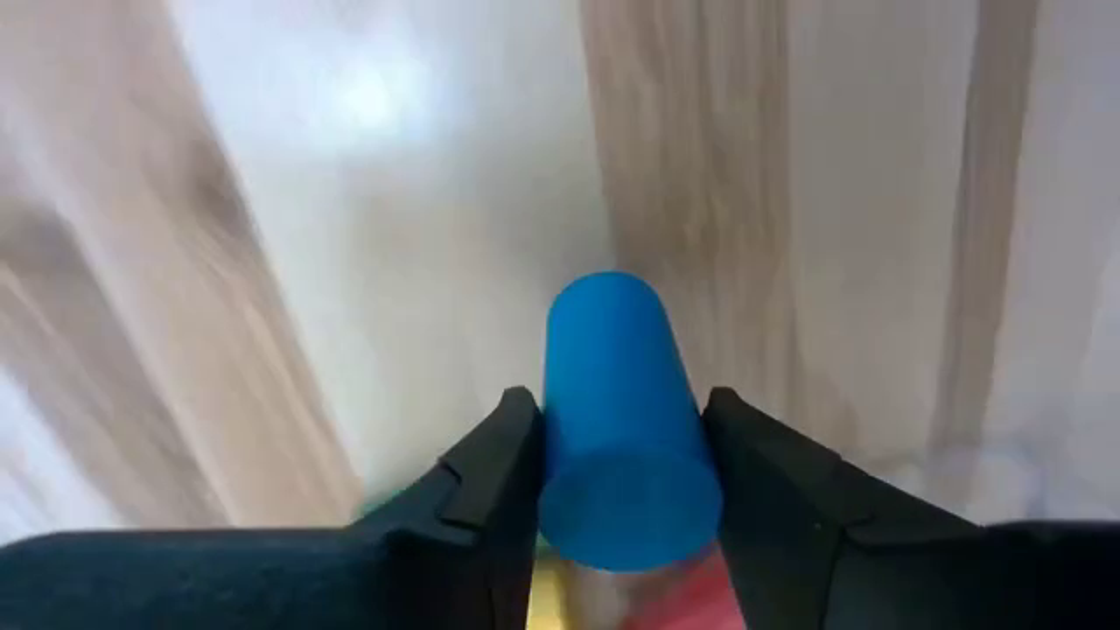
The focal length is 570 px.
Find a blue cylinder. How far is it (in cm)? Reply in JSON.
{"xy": [623, 420], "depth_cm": 8.5}
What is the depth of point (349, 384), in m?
0.156
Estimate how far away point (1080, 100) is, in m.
0.133
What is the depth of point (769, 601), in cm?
7.5
